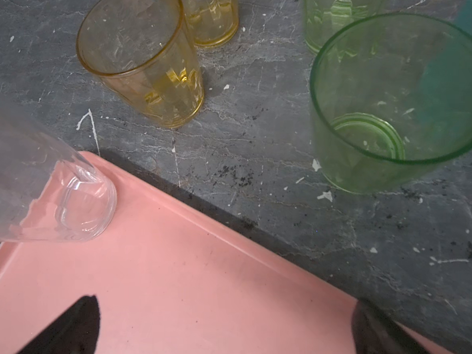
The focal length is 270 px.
how much do we shift the wrist sideways to center the fingers on the tray at (x=173, y=256)
(in centimeters) Answer in a sentence.
Answer: My estimate is 3.8 cm left.
